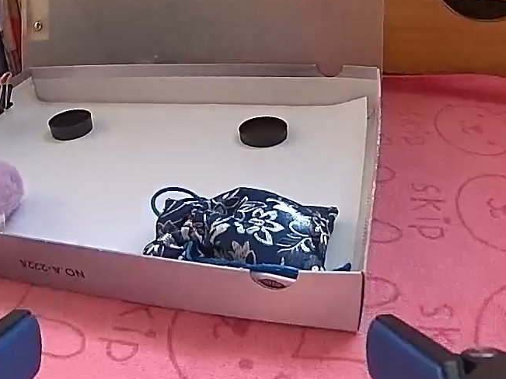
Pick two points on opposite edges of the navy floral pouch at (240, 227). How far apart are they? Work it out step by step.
True span ≈ 8.5 cm
Edges: (155, 214), (329, 241)
Apparent span = √((329 - 155)² + (241 - 214)²) = 176 px
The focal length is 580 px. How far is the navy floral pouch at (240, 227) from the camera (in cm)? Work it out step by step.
Distance = focal length · true span / apparent span = 580 · 8.5 / 176 = 28.0 cm
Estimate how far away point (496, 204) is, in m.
0.31
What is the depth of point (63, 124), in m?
0.43
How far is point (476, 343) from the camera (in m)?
0.23
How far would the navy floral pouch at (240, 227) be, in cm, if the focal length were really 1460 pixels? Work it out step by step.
Distance = focal length · true span / apparent span = 1460 · 8.5 / 176 = 70.5 cm
